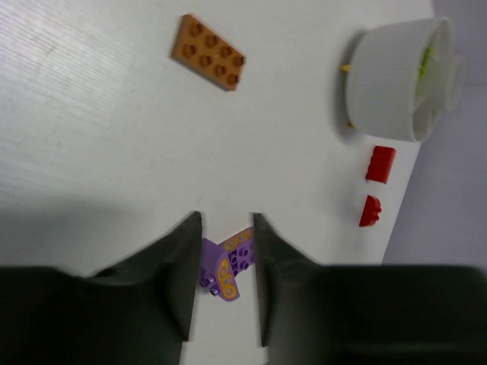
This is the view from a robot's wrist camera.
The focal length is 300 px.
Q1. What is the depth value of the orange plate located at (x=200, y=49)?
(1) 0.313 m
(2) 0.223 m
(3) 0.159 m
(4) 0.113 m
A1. 2

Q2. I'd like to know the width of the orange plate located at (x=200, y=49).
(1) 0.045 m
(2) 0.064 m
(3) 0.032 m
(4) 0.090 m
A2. 3

